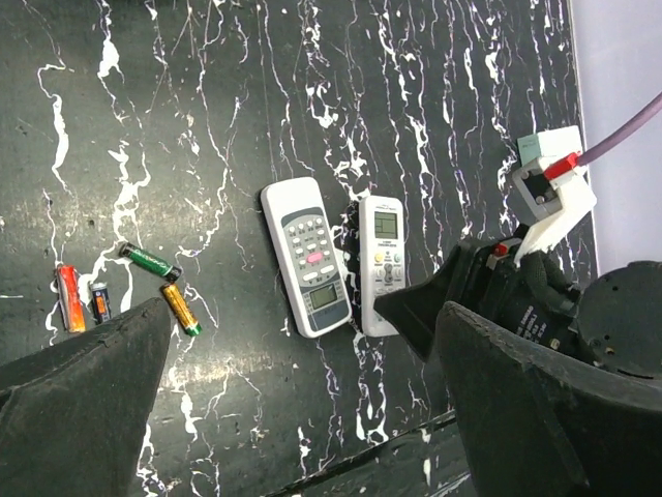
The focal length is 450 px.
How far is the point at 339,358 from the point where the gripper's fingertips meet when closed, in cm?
27.8

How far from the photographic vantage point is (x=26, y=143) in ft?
0.897

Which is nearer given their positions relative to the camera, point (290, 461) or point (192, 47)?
point (192, 47)

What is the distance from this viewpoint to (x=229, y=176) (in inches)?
14.09

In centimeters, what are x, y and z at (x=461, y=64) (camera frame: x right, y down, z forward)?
(16.1, -22.7, 56.0)

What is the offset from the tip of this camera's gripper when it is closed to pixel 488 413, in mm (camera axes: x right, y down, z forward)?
(48, 20, -41)

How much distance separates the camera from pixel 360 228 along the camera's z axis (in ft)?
1.387

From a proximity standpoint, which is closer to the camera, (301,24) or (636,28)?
(301,24)

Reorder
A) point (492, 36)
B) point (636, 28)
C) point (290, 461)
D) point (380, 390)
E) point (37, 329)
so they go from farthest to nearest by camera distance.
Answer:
point (636, 28), point (492, 36), point (380, 390), point (290, 461), point (37, 329)

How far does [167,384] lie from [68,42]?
0.246 metres

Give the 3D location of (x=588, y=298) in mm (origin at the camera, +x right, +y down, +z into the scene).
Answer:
(140, 27, 250)

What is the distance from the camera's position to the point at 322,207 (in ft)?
1.290

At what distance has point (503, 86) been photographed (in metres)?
0.613

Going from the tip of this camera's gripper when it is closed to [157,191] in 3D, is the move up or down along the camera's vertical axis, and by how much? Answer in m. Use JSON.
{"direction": "up", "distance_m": 0.061}

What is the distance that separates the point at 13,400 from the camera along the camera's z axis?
0.069 metres

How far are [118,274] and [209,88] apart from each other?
163 mm

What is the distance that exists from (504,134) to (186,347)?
492 millimetres

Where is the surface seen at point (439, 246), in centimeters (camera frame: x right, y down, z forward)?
(12.1, -0.2, 50.9)

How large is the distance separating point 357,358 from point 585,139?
0.627 m

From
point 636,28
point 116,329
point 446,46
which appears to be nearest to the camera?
point 116,329

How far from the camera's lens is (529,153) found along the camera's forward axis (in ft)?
2.018

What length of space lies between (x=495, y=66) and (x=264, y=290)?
0.457 metres

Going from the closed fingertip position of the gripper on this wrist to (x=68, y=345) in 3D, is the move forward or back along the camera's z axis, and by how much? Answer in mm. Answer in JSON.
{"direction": "back", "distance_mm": 51}

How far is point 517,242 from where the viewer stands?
1.071 ft

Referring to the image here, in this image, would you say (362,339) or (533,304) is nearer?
(533,304)

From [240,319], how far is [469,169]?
34.6 centimetres

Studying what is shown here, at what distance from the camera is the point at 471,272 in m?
0.311
